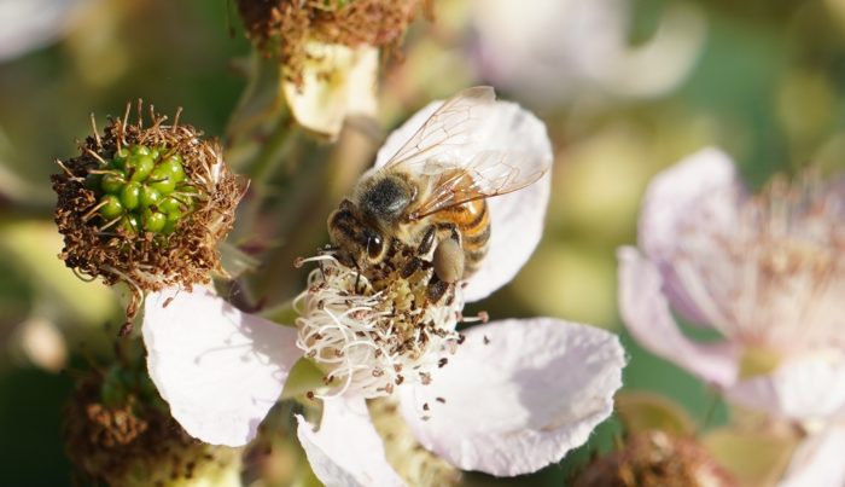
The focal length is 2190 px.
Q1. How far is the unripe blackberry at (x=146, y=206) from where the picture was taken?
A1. The depth is 134 millimeters.

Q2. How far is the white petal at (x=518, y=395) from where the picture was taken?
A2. The depth is 153 millimeters.

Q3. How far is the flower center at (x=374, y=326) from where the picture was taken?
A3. The depth is 150 millimeters.

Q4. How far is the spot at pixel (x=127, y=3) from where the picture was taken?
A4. The depth is 190 millimeters.

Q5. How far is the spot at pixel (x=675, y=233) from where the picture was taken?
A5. The depth is 182 millimeters.

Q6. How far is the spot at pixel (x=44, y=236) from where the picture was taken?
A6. The depth is 164 millimeters.

